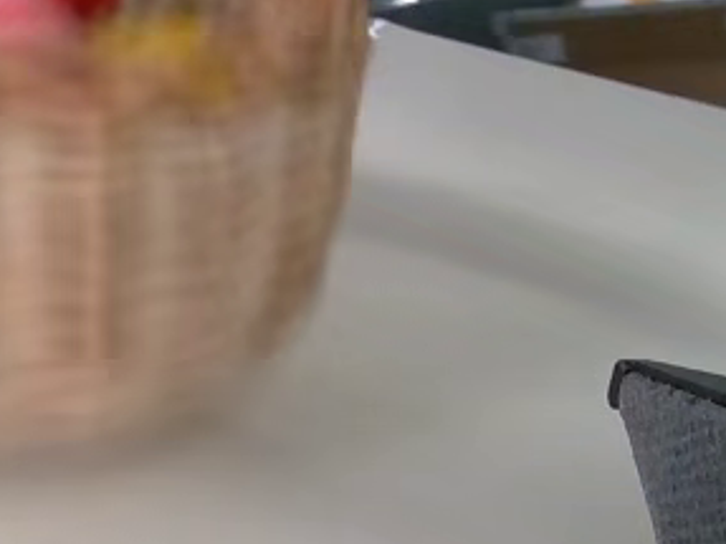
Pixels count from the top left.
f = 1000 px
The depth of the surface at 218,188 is 23.3 cm.
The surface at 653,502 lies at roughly 10.3 cm from the camera.
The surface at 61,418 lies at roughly 24.2 cm from the camera.
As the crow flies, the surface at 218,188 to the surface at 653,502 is 15.0 cm.
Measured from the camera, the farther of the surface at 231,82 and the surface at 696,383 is the surface at 231,82.
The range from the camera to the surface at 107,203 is 21.5 cm.
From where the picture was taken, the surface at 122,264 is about 22.6 cm away.
